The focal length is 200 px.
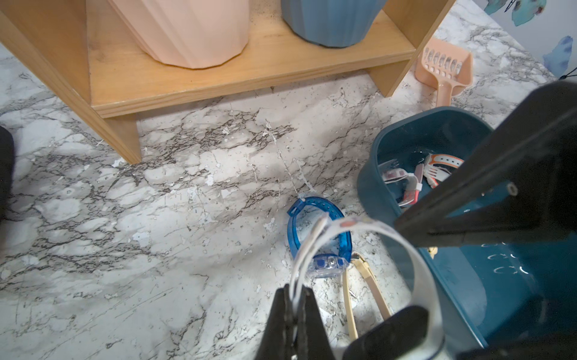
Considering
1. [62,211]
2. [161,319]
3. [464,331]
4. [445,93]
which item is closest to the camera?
[464,331]

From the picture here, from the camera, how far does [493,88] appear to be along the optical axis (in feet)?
1.190

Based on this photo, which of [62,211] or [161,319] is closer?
[161,319]

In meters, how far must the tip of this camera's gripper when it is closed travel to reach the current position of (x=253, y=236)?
0.123

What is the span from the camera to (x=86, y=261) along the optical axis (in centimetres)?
18.5

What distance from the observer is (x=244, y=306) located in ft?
0.613

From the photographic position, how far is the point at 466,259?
0.751 ft

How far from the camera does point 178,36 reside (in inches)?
5.90

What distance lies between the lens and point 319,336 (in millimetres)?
64

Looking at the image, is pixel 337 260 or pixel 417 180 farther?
pixel 417 180

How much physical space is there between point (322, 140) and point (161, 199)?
7.88 inches

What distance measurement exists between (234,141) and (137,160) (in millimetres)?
107

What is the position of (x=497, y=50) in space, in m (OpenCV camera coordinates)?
(0.421, -0.255, 0.413)

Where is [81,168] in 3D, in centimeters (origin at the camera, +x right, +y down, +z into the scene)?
(-22.5, -1.5, 21.7)

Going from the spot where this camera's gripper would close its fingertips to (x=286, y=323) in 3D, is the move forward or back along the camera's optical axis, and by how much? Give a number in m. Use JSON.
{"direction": "back", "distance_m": 0.025}

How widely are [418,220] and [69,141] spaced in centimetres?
33.8

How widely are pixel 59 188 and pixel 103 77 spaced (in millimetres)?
124

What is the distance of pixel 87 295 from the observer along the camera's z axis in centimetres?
17.5

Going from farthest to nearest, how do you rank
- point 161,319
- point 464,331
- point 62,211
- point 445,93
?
point 445,93
point 62,211
point 161,319
point 464,331

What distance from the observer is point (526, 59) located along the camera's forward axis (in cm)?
41.4

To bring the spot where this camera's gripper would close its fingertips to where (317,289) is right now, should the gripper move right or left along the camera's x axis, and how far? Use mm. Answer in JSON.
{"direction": "right", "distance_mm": 26}

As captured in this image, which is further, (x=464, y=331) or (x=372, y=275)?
(x=372, y=275)

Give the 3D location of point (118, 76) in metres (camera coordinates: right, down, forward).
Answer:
(-0.147, -0.086, 0.172)

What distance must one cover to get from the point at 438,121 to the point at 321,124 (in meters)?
0.134

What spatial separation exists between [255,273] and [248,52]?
208 mm

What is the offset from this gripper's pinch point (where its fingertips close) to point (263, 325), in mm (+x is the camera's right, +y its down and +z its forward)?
(-25, 71, 88)

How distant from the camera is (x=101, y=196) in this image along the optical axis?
208mm
